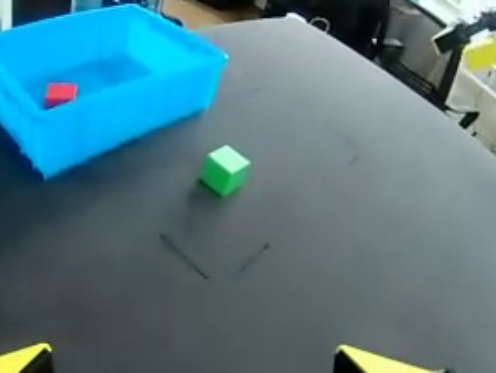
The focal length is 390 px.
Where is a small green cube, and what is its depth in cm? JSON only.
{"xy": [225, 169], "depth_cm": 33.3}
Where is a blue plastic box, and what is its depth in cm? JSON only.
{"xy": [57, 50], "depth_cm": 40.5}
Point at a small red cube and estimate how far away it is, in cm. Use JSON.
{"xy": [57, 92], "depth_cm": 34.5}
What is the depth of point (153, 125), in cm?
38.4
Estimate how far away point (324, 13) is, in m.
1.63
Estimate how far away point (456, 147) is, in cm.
57.5
